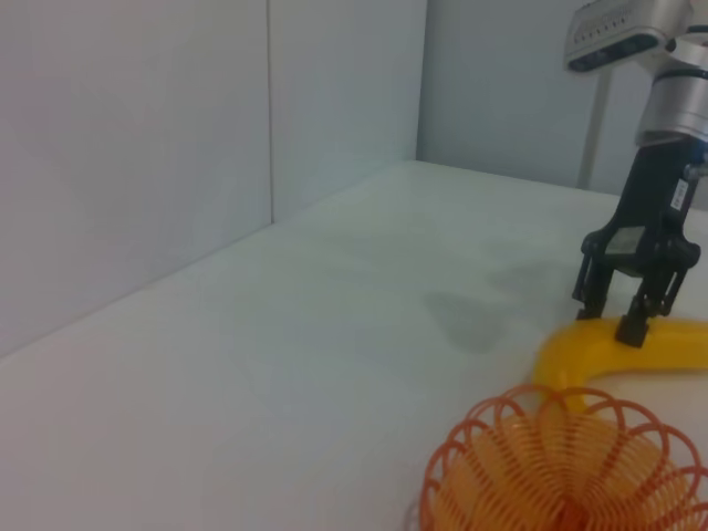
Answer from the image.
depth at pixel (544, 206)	81.2 centimetres
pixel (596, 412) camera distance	37.3 centimetres
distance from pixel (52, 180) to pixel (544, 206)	55.7 centimetres
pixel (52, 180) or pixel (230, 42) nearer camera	Pixel (52, 180)
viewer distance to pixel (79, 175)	49.5 centimetres
